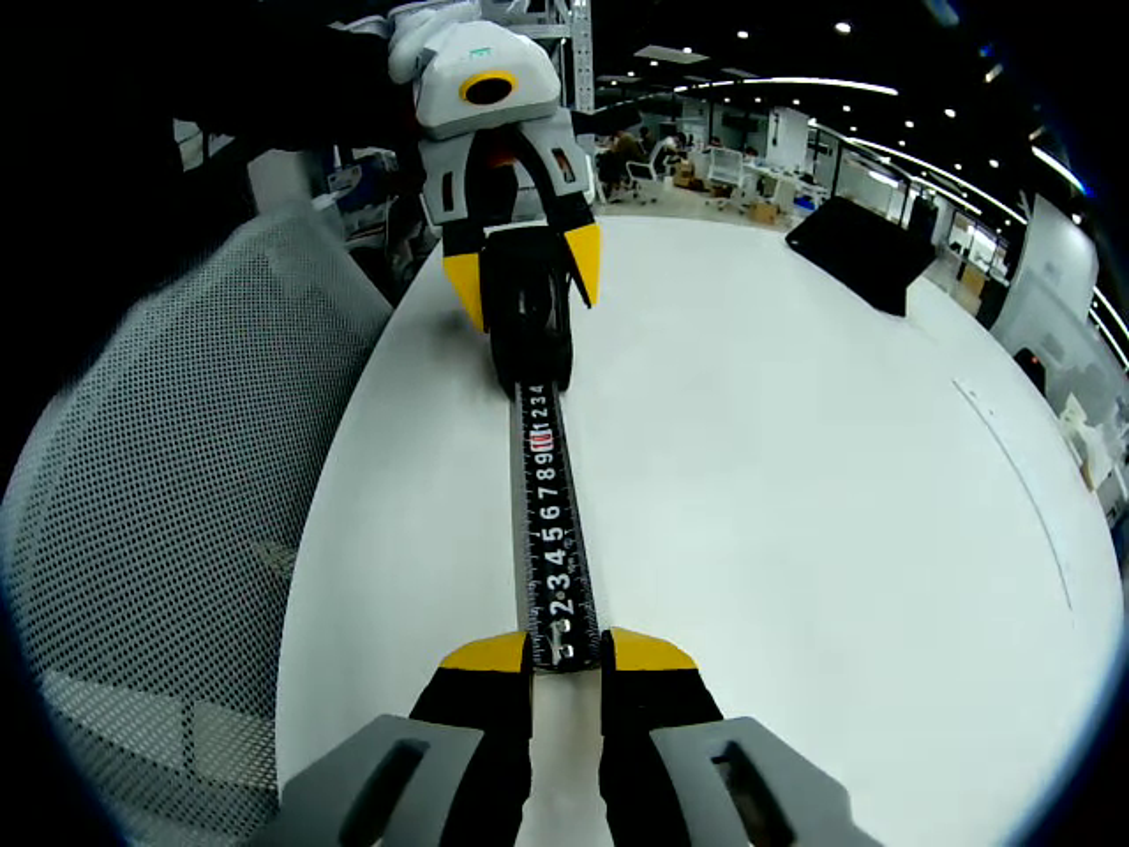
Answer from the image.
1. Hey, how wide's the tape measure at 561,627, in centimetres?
2
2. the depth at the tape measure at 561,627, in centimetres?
11
